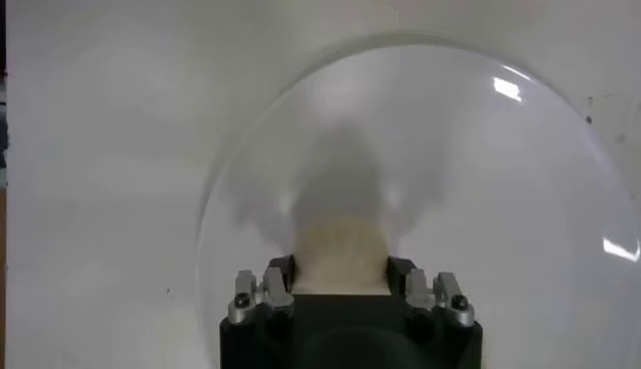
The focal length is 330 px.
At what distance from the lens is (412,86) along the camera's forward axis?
0.778 feet

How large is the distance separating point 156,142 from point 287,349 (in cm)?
18.4

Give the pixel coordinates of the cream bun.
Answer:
[341,256]

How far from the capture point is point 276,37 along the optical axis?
24.9cm

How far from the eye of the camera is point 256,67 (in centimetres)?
24.7

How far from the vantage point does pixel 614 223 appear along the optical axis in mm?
251

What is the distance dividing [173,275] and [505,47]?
0.31m

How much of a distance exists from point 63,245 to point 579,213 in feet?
1.27

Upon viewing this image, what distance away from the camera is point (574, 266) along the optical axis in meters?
0.25

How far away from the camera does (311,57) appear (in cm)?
25.0

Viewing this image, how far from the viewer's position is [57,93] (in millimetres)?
238

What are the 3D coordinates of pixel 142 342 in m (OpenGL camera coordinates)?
(-0.131, -0.113, -0.235)

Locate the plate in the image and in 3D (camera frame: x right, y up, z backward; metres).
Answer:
(501, 201), at (0.137, -0.012, -0.252)

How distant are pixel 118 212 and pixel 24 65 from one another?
12.7 centimetres

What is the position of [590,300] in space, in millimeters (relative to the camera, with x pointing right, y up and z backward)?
(207, -89, -253)

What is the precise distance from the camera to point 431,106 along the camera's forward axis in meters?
0.24
